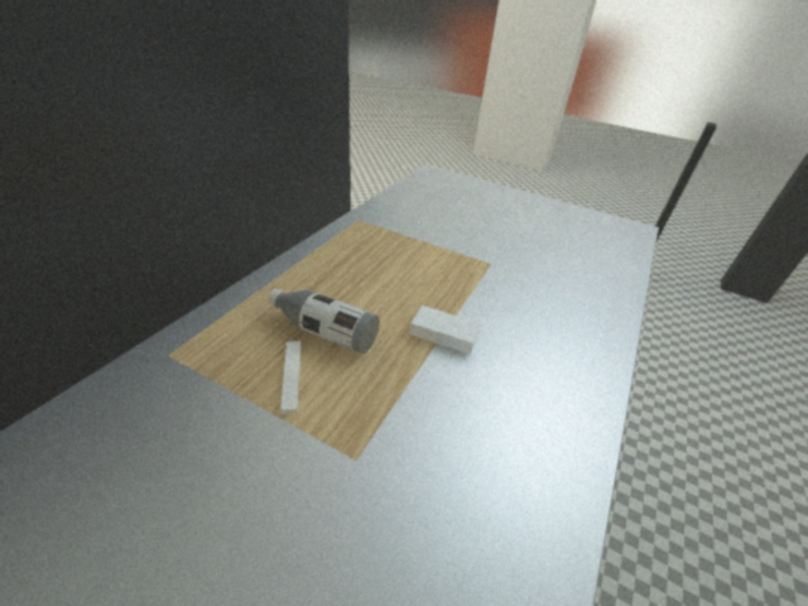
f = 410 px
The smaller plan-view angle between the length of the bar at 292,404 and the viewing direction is 12°.
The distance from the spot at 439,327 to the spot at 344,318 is 0.16 m.
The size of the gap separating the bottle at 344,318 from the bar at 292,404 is 0.02 m.
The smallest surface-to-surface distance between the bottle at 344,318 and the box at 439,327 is 0.05 m.
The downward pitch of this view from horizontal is 39°.
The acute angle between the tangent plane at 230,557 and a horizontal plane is 0°.
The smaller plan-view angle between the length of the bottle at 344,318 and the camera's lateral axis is 25°.
